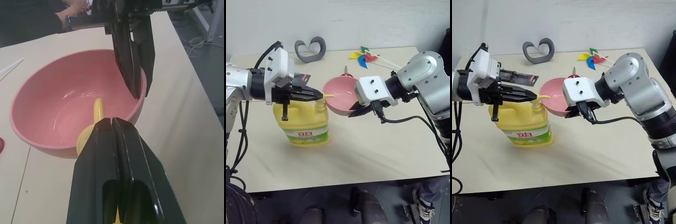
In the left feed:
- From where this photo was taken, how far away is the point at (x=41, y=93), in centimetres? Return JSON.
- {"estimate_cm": 20.3}
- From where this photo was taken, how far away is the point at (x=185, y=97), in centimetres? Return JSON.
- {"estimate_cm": 41.0}
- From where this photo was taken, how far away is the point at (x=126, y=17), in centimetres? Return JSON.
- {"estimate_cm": 16.0}
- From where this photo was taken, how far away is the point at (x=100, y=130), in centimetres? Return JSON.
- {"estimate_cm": 7.6}
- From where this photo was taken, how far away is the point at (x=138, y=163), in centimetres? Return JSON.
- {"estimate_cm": 6.3}
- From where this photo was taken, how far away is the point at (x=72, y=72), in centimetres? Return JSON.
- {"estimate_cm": 21.7}
